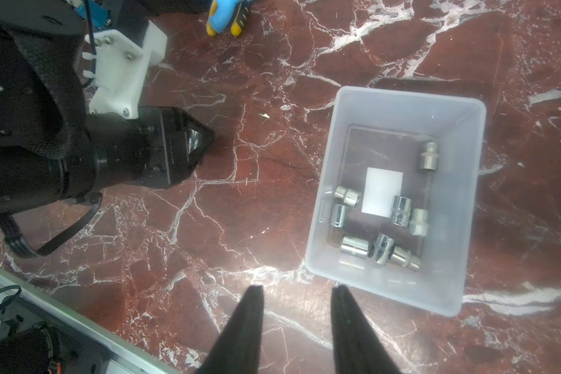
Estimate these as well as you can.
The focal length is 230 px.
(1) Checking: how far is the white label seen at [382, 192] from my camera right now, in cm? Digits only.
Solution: 24.3
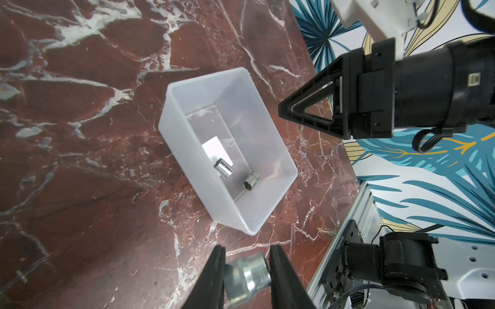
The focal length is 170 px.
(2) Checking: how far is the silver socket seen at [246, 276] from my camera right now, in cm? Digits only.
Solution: 6.9
